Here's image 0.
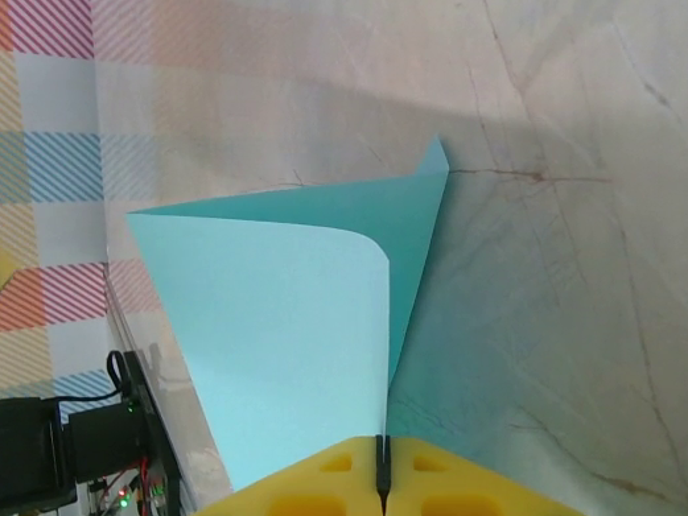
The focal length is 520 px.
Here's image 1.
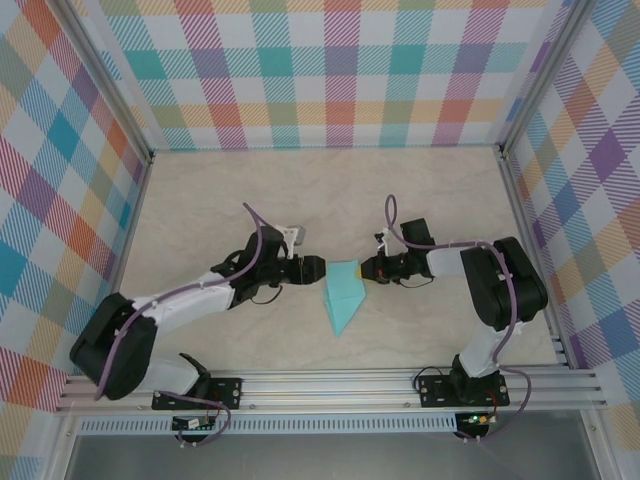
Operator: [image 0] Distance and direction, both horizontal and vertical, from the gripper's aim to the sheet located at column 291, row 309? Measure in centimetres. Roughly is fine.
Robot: Shift it 2 cm left and 1 cm up.
